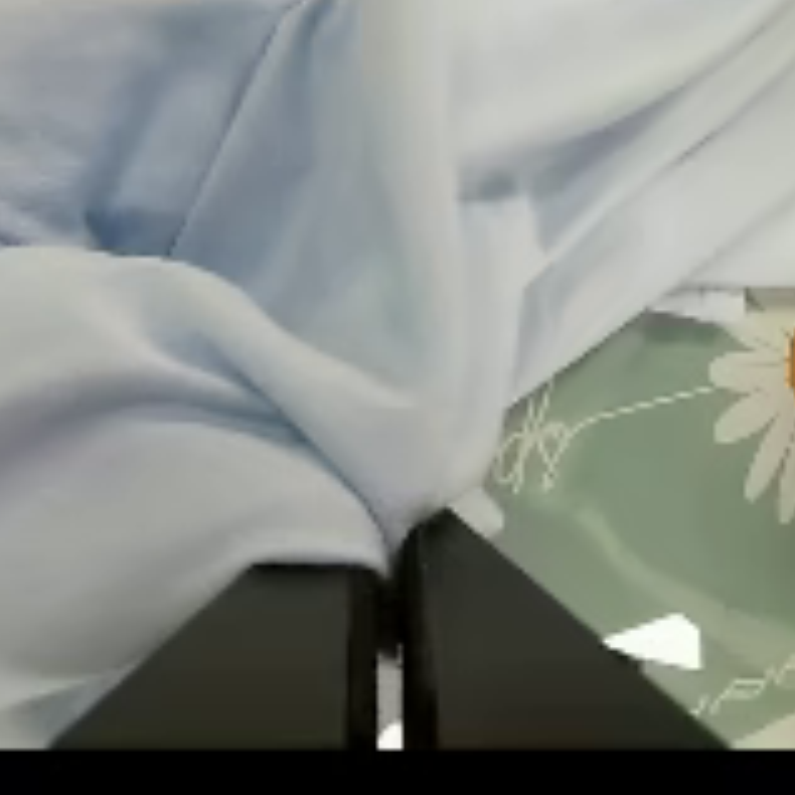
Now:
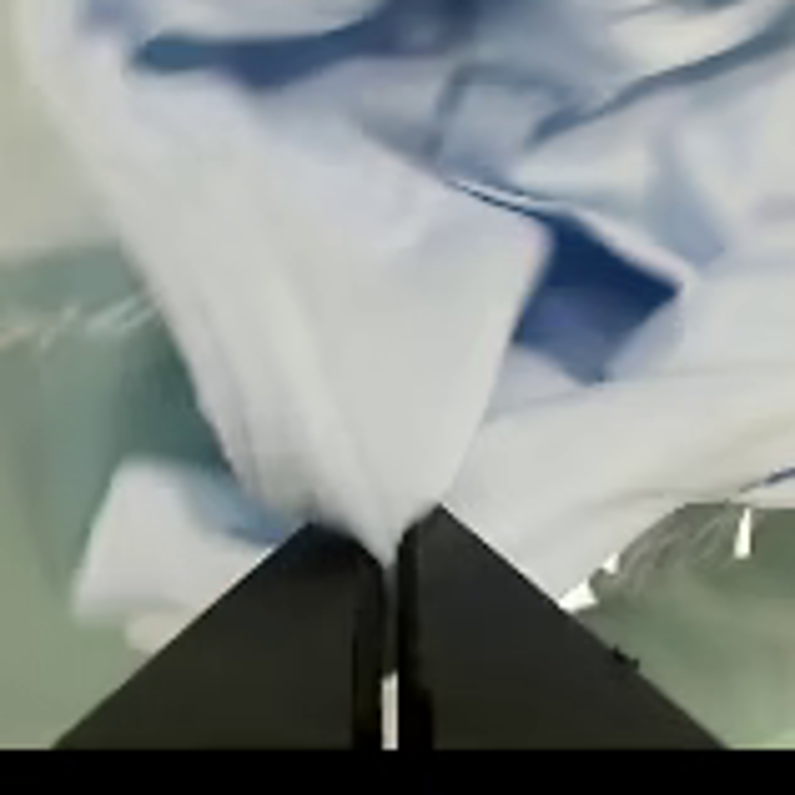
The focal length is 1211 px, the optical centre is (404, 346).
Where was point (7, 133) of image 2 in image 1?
out of view
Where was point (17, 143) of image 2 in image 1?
out of view
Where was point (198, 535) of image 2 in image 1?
out of view
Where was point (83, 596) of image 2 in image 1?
out of view
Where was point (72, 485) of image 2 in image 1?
out of view
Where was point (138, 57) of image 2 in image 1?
out of view
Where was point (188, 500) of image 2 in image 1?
out of view
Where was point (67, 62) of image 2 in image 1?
out of view
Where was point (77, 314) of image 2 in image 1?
out of view
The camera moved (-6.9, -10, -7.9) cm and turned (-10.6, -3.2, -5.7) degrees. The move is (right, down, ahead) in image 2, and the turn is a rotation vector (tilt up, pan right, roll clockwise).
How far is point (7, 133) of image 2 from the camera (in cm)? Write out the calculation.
In image 1: out of view, so can't triangulate
Estimated depth ~ 27.6 cm
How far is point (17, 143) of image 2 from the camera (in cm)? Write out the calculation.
In image 1: out of view, so can't triangulate
Estimated depth ~ 27.7 cm
